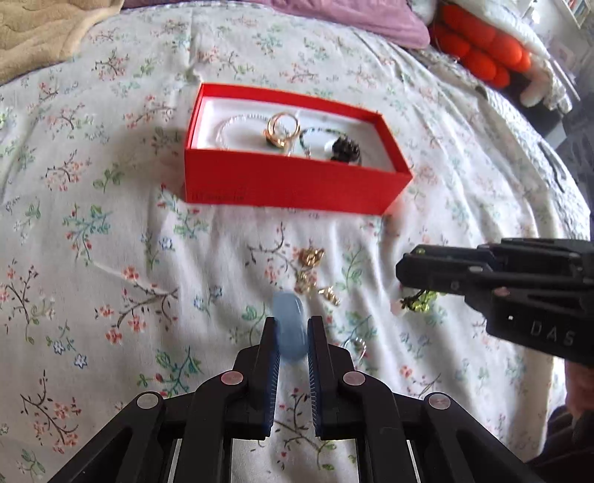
Under 4 inches from the camera, point (146,289)? Reply YES or NO.
NO.

What's the depth of point (457,221) in this frame? Reply in plain English.
Close to 11.1 inches.

Could you figure out which of point (473,388) and point (475,316) is farther away? Reply in plain English.
Point (475,316).

What depth does the camera see point (287,233) at? Reply in plain English.
8.5 inches.

How far do you reckon point (475,316) is from point (404,105)? Reply in plain English.
The distance is about 13.2 inches.

Distance of point (157,95) from the lens? Reply in plain English.
I'd estimate 9.5 inches.

Can you tell if point (404,105) is more than 10 inches away from the camera? Reply YES or NO.
YES.

I'd like to know the distance between point (473,388) and point (287,233). Reply in plain English.
They're about 8.6 inches apart.

